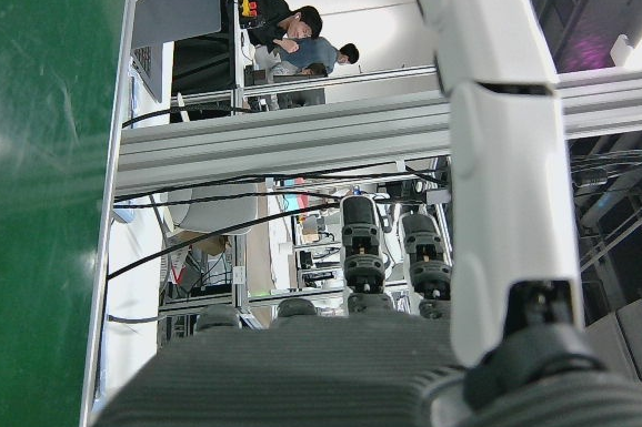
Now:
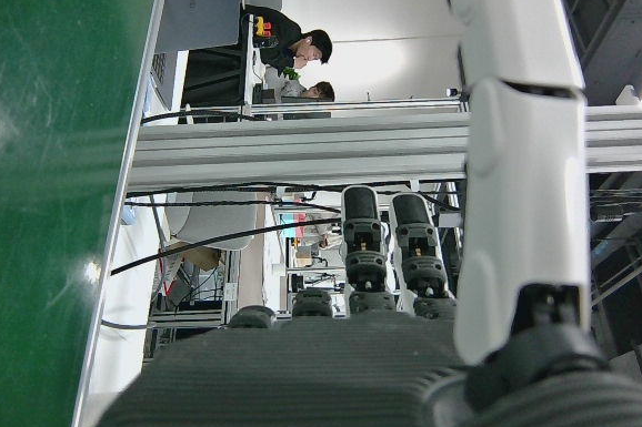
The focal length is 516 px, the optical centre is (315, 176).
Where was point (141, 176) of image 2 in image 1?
[134, 174]
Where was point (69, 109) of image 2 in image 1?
[50, 121]
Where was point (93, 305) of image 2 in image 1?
[91, 308]
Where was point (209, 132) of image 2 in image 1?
[196, 125]
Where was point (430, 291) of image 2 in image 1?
moved
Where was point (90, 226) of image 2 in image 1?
[83, 232]
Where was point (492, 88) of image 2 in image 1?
moved
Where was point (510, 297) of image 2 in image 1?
moved
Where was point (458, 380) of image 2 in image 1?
on the gripper
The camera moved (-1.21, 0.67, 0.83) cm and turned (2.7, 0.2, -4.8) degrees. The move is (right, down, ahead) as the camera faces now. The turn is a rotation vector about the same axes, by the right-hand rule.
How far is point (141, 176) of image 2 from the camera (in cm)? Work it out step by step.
Same point in image 1: (134, 174)
Lens distortion: small
Corrected for the turn = (134, 174) rotated by (-2.7, -0.2, 4.8) degrees = (132, 183)
Shift in x = 132 - 141 = -9 px, too small to triangulate
Depth by eye ≈ 50.3 cm
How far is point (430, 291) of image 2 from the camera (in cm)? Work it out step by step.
Same point in image 1: it moved, so can't triangulate
Depth by eye ≈ 23.1 cm
